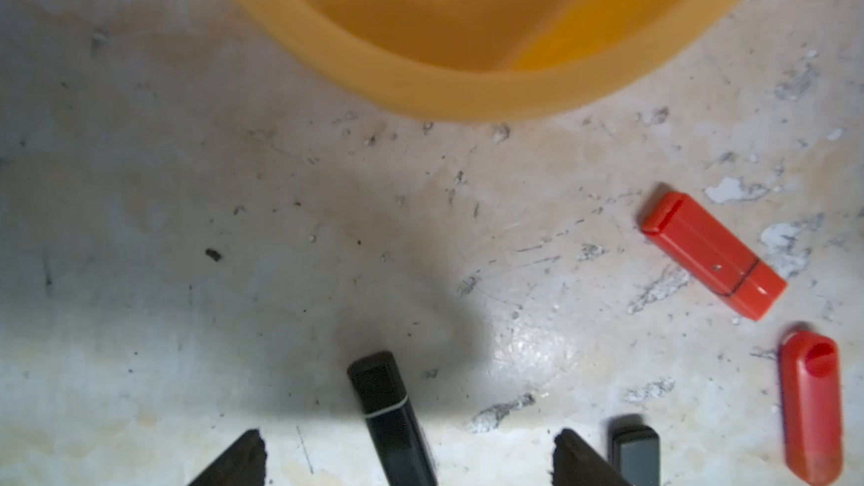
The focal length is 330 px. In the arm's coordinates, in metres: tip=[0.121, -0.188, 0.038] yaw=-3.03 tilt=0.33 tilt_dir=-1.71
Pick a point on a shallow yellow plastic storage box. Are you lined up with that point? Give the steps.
Shallow yellow plastic storage box: pixel (455, 38)
Where the gripper would land: (411, 388)
Gap right in the image ≈ 0.014 m
Gap up in the image ≈ 0.112 m
Image right, in the arm's axes = (cos(yaw), sin(yaw)) = (cos(-3.03), sin(-3.03)) = (-0.994, -0.111)
Image up, in the arm's axes = (-sin(yaw), cos(yaw)) = (0.111, -0.994)
Move = gap right * image right + gap up * image up = 0.014 * (-0.994, -0.111) + 0.112 * (0.111, -0.994) = (-0.001, -0.113) m
Goal = tip + move = (0.121, -0.188) + (-0.001, -0.113) = (0.120, -0.301) m
Distance to move = sqrt((-0.001)^2 + (-0.113)^2) = 0.113 m
Lined up (within 0.02 m)? 0.113 >= 0.02, so no
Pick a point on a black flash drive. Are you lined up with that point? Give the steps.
Black flash drive: pixel (372, 372)
Where the gripper would land: (411, 388)
Gap right in the image ≈ -0.014 m
Gap up in the image ≈ 0.008 m
Image right, in the arm's axes = (cos(yaw), sin(yaw)) = (cos(-3.03), sin(-3.03)) = (-0.994, -0.111)
Image up, in the arm's axes = (-sin(yaw), cos(yaw)) = (0.111, -0.994)
Move = gap right * image right + gap up * image up = -0.014 * (-0.994, -0.111) + 0.008 * (0.111, -0.994) = (0.015, -0.006) m
Goal = tip + move = (0.121, -0.188) + (0.015, -0.006) = (0.136, -0.194) m
Distance to move = sqrt(0.015^2 + (-0.006)^2) = 0.016 m
Lined up (within 0.02 m)? 0.016 < 0.02, so yes
